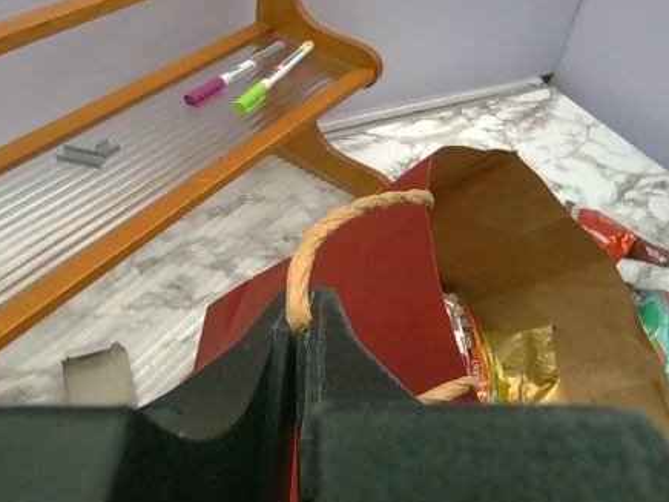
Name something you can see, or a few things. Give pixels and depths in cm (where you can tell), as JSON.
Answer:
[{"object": "twine handle", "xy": [350, 217]}, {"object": "wooden rack", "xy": [145, 178], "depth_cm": 43.5}]

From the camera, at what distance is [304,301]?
0.425ft

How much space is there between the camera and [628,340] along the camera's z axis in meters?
0.366

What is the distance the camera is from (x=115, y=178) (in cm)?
43.0

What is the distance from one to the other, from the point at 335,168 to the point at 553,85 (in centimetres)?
50.5

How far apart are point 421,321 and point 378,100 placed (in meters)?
0.664

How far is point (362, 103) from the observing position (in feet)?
2.595

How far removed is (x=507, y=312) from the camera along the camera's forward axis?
15.96 inches

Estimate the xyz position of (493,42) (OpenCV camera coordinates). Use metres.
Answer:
(0.226, -0.297, 0.841)

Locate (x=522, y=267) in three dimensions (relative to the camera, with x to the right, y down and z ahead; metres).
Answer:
(0.117, 0.010, 0.376)

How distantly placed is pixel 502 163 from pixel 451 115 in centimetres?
55.5

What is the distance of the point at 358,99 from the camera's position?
78.3cm

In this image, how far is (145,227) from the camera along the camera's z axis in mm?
388

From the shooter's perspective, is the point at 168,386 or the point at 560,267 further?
the point at 168,386

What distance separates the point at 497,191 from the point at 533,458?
295 millimetres

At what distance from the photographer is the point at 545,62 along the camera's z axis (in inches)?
36.78

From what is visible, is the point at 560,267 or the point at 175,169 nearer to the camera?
the point at 560,267

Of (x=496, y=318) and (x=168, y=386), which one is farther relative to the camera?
(x=168, y=386)
